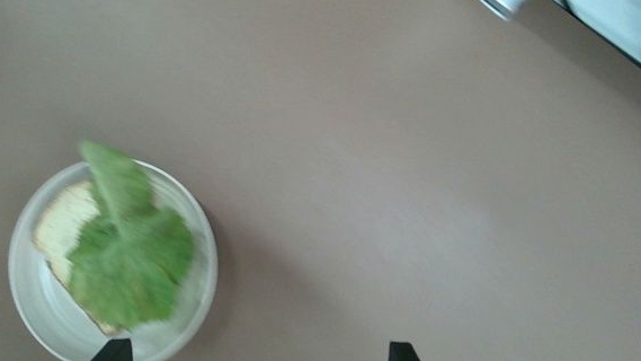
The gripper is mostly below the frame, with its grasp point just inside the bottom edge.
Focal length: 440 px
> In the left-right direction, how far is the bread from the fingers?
Left 7.8in.
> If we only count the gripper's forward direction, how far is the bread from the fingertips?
~10.2in.
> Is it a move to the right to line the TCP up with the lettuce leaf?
No.
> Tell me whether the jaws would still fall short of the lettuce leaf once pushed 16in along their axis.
No.
